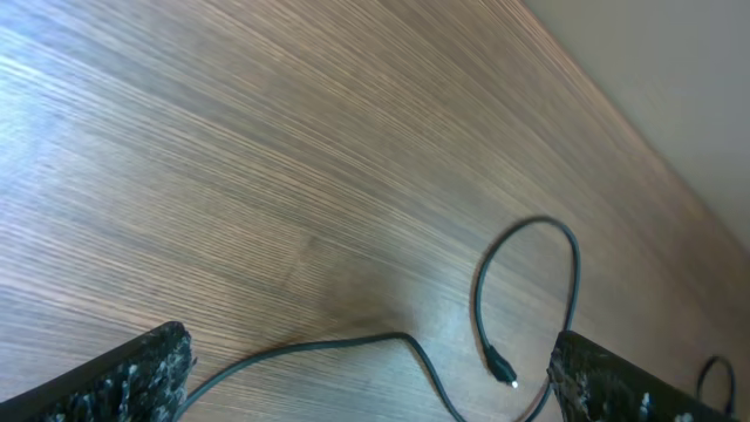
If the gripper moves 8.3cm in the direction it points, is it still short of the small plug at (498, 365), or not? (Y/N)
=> Y.
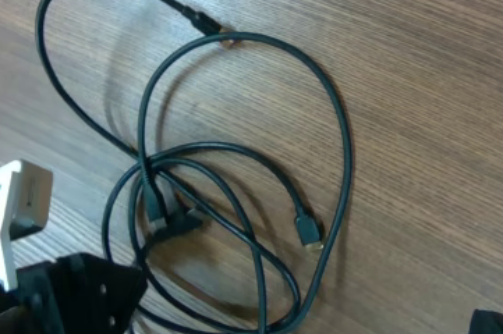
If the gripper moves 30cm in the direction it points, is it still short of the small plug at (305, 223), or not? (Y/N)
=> N.
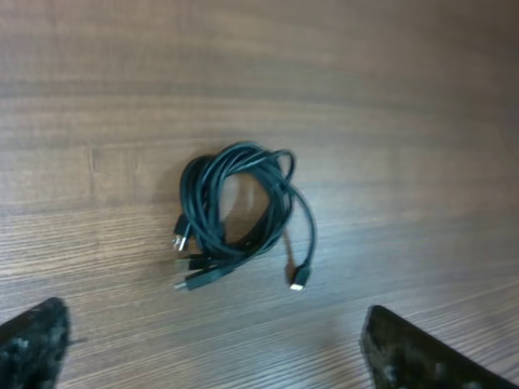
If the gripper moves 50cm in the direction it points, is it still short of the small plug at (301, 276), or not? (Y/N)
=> N.
